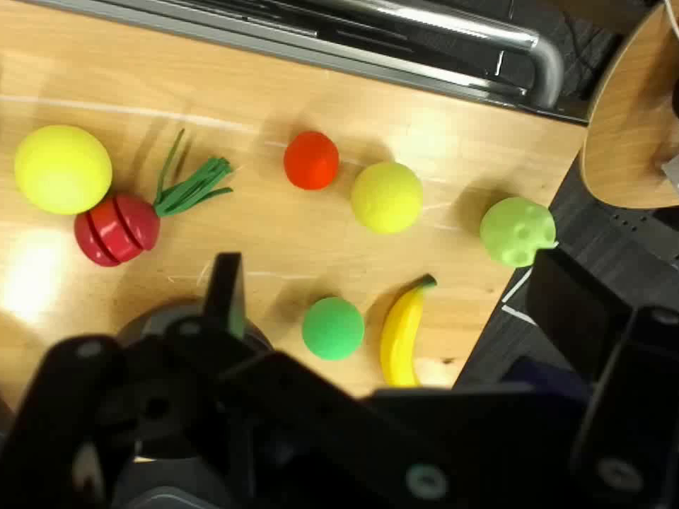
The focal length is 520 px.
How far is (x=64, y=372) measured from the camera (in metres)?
0.09

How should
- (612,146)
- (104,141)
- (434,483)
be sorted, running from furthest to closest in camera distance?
1. (612,146)
2. (104,141)
3. (434,483)

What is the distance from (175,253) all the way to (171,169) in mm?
75

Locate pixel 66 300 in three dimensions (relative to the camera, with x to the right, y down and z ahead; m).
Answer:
(-0.233, 0.040, 0.431)

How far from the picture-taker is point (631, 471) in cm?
7.2

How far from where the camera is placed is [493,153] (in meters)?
0.47

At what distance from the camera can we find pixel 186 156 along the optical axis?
0.40m

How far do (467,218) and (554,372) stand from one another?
1.51 meters

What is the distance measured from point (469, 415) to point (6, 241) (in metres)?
0.42

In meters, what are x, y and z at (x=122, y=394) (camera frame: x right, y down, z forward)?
(-0.041, 0.026, 0.095)

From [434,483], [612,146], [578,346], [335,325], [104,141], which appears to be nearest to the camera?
[434,483]

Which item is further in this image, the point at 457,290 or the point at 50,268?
the point at 457,290

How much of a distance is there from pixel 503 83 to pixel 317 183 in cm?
19.6

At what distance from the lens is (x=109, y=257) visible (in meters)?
0.37

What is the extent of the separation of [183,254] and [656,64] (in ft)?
1.76

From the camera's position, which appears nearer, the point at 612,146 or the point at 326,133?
the point at 326,133

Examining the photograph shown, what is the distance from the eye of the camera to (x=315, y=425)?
0.08m

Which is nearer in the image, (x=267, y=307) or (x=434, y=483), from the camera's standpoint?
(x=434, y=483)

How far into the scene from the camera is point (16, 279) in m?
0.41

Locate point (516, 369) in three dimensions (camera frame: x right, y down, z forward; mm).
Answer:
(608, 397, 1822)

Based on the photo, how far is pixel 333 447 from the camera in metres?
0.07

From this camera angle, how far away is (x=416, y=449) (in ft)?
0.24

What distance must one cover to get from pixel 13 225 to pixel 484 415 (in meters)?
0.41
